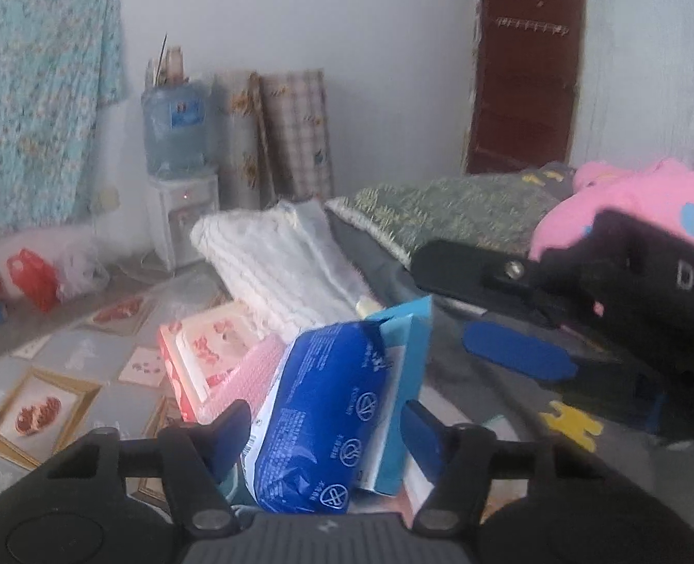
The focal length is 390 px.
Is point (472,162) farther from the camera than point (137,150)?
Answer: yes
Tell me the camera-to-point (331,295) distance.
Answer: It's about 0.362 m away.
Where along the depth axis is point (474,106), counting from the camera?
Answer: Depth: 2.411 m.
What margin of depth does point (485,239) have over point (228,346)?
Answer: The gap is 0.182 m.
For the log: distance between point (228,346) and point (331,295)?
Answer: It comes to 0.107 m.
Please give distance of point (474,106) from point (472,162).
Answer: About 0.418 m.
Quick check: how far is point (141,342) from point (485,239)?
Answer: 0.450 m
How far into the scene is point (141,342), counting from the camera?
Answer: Depth: 0.393 m.
